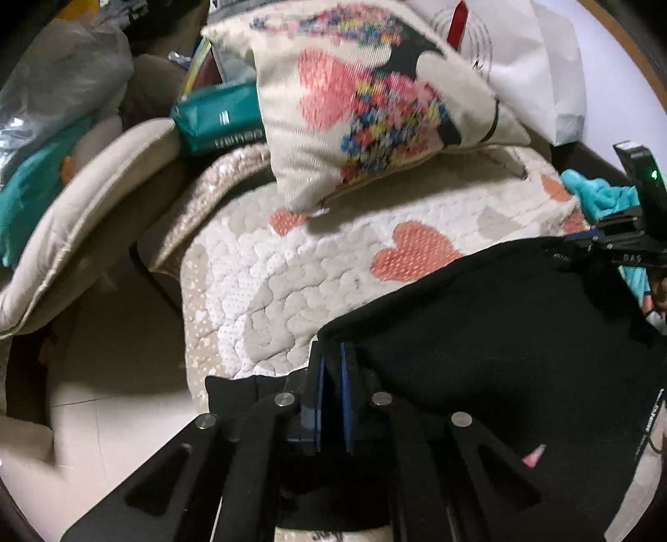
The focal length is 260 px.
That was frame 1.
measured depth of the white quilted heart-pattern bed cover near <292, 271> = 0.214 meters
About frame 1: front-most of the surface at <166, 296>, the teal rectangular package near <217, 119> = the teal rectangular package near <217, 119>
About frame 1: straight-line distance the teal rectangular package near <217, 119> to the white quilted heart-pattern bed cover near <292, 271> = 0.225 meters
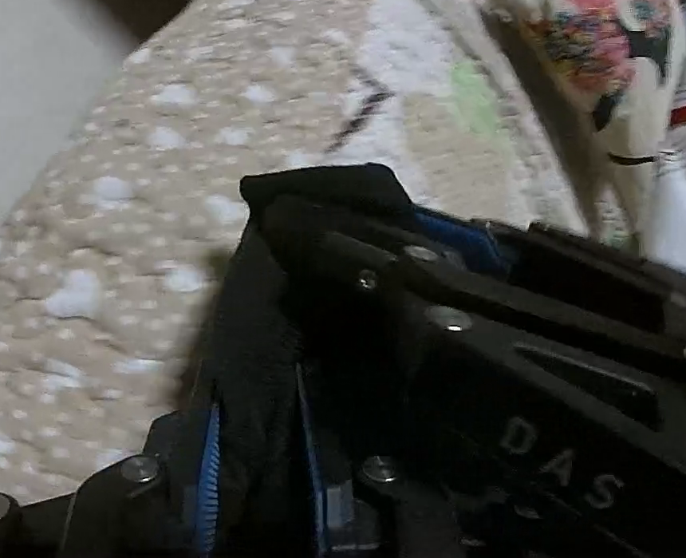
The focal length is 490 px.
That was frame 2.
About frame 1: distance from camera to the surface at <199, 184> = 0.266 meters
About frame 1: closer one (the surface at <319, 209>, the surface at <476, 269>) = the surface at <476, 269>
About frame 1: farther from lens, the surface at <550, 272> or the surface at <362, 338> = the surface at <550, 272>
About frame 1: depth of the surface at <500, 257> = 0.200 meters
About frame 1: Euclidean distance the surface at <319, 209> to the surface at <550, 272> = 0.241 meters
